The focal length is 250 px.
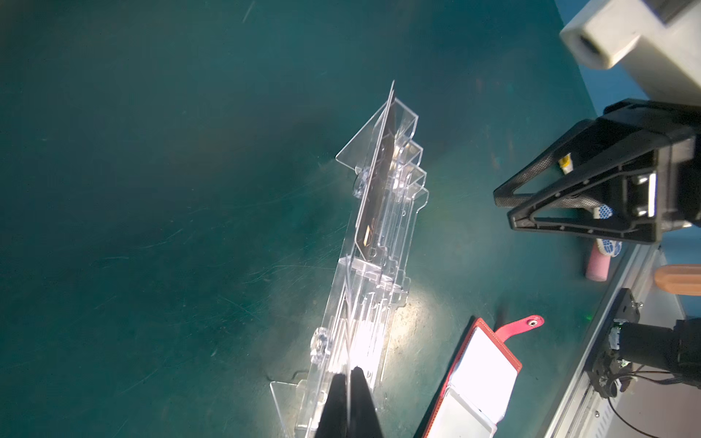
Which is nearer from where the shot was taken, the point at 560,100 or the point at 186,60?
the point at 186,60

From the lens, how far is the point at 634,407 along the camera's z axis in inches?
17.71

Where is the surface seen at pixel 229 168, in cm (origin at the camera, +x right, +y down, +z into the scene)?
(-9.5, -4.7, 19.9)

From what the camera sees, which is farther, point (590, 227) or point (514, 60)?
point (514, 60)

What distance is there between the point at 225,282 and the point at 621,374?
625mm

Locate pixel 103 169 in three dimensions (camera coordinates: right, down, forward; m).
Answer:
(-0.165, -0.040, 0.166)

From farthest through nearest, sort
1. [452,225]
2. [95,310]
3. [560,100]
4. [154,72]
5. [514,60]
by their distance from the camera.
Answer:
[560,100], [514,60], [452,225], [154,72], [95,310]

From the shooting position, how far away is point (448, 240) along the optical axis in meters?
0.290

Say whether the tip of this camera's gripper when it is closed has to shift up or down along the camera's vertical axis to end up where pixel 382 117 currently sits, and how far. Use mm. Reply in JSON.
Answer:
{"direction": "up", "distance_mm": 93}

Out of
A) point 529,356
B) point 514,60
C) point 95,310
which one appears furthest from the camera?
point 514,60

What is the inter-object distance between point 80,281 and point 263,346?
12.7 centimetres

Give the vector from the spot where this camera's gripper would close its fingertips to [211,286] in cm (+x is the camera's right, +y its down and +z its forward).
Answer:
(-10.4, -1.1, 9.3)

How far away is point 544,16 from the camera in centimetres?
40.7

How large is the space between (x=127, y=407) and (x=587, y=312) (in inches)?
23.78

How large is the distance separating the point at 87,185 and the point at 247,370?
6.50 inches

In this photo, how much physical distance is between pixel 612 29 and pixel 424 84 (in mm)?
174

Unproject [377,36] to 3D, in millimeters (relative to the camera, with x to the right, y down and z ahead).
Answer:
(34, -199, 267)

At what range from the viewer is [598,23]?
13.8cm

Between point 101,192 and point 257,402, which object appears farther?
point 257,402

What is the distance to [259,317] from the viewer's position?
20.1 centimetres

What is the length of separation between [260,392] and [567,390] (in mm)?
456

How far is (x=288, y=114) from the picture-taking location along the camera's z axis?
22.1cm

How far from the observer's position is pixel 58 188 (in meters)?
0.157

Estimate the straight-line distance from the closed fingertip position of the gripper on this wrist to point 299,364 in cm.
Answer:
13.6

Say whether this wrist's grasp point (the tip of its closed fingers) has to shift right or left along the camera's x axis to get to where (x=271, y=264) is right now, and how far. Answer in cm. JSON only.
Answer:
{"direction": "left", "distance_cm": 6.4}

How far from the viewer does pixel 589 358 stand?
1.321ft

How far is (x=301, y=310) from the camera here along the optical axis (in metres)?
0.216
